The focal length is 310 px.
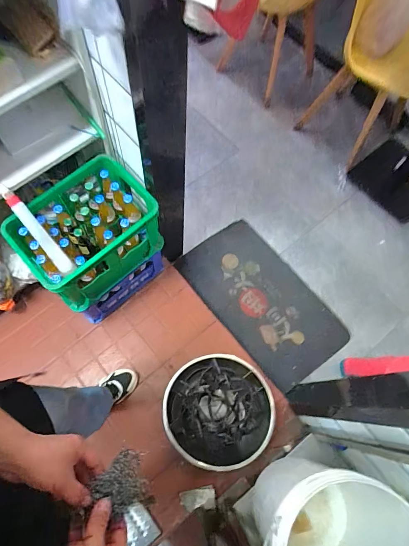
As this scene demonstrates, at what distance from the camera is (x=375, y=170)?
178.8 cm

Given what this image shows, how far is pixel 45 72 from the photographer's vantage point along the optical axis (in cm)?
79.4

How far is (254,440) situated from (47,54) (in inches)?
49.06

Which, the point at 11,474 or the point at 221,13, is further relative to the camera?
the point at 221,13

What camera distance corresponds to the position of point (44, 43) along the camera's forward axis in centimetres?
75.8

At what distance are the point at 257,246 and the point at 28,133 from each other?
3.447 ft

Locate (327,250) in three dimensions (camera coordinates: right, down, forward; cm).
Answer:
(62.0, -10.6, 167.0)

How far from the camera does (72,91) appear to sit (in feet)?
2.870

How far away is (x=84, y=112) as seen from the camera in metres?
0.943

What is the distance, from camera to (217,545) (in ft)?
3.305

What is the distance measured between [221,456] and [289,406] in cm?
32.6

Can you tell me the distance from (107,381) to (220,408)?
1.436ft

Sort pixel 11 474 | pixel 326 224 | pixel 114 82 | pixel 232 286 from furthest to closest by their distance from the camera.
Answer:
pixel 326 224 > pixel 232 286 > pixel 114 82 > pixel 11 474

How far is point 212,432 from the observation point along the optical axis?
3.492ft

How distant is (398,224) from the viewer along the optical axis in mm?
1759

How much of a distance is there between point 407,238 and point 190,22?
1.587 metres

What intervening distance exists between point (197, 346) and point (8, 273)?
2.593 ft

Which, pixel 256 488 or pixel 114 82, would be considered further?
pixel 256 488

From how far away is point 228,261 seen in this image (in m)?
1.566

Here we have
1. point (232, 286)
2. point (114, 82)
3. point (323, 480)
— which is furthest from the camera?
point (232, 286)

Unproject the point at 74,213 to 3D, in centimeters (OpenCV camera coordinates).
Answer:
(-45.0, -20.2, 106.8)

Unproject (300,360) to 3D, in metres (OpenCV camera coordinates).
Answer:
(0.440, 0.406, 1.453)

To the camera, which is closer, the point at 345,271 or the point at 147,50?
the point at 147,50
